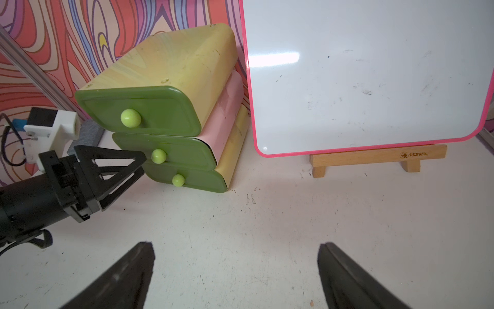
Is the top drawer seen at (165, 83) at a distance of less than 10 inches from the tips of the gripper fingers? yes
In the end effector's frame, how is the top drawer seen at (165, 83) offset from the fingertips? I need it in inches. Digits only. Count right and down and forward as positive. (-3.5, -2.6, 6.1)
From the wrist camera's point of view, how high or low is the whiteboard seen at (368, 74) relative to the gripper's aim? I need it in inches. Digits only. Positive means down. -2.8
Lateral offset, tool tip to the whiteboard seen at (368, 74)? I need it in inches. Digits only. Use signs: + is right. 7.9
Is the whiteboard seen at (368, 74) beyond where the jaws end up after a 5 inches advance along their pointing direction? yes
